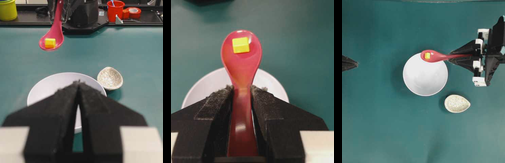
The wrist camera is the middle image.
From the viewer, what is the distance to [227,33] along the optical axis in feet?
1.664

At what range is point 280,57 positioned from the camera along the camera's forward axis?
0.453 metres

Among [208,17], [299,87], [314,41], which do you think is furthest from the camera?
[208,17]

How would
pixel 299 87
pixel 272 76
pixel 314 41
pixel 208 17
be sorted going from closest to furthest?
pixel 272 76
pixel 299 87
pixel 314 41
pixel 208 17

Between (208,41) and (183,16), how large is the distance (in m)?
0.122

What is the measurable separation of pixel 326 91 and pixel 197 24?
335 mm

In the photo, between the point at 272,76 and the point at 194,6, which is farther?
the point at 194,6

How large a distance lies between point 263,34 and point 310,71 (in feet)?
0.460

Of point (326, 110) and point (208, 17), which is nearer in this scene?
point (326, 110)

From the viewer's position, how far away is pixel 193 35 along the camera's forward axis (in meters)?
0.511

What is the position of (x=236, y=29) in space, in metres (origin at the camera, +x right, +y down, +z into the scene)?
(-0.036, -0.121, 0.512)

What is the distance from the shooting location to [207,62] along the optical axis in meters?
0.457

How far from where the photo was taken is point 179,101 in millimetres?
404

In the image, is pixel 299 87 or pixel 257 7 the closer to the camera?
pixel 299 87

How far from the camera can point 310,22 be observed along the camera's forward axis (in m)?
0.510

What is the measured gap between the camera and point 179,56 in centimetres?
47.2

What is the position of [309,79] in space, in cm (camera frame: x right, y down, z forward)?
(10.5, -0.3, 41.5)

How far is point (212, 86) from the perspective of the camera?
362 millimetres

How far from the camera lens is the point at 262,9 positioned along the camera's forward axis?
55.1 centimetres

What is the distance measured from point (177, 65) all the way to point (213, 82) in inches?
5.35

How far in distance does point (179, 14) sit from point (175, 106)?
0.276 m

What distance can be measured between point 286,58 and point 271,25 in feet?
0.350

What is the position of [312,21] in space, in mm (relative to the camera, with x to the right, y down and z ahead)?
(136, -137, 512)
